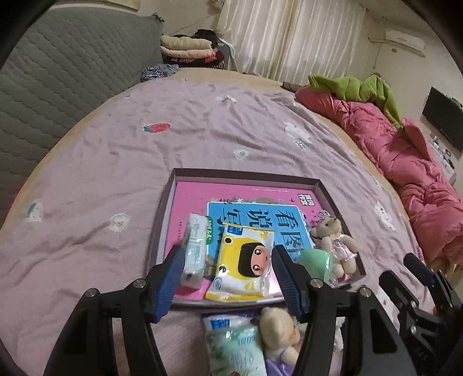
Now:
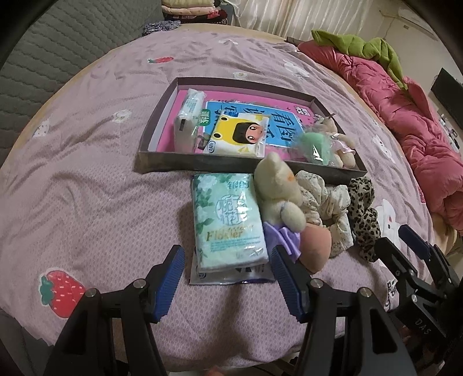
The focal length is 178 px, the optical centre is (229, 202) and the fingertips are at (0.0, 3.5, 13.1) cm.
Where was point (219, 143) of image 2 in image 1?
[225, 280]
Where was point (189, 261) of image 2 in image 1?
out of view
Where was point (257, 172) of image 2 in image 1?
[262, 327]
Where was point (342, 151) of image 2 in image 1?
[344, 260]
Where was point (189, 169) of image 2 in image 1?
[198, 308]
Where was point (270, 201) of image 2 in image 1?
[272, 349]
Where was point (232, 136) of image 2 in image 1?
[238, 267]
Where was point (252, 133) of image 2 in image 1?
[257, 260]
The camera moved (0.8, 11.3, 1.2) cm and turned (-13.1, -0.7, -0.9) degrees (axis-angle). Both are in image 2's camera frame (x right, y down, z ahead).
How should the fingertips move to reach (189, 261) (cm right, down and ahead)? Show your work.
Match in image 1: out of view, so can't triangulate
Depth by eye ≈ 15.3 cm
Right of the camera ≈ -3.7 cm
Down from the camera ≈ 5.4 cm
Offset = (right, down, depth) - fingertips = (-3.7, 5.4, 15.3) - (0.0, 3.5, 13.1) = (-3.7, 1.9, 2.2) cm
Between the fingers? no
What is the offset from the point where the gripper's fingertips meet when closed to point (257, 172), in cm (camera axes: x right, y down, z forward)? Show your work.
Match in image 1: (262, 327)
Lens distortion: too large to triangulate
Depth by eye ≈ 15.1 cm
Right of the camera = (x - centre x) * depth / focal length = (257 - 229) * 15.1 / 178 = 2.4 cm
Down from the camera = (y - centre y) * depth / focal length = (172 - 202) * 15.1 / 178 = -2.5 cm
Offset = (right, down, depth) - fingertips = (2.4, -2.5, 15.1) - (0.0, 3.5, 13.1) = (2.4, -6.0, 2.0) cm
Between the fingers? no
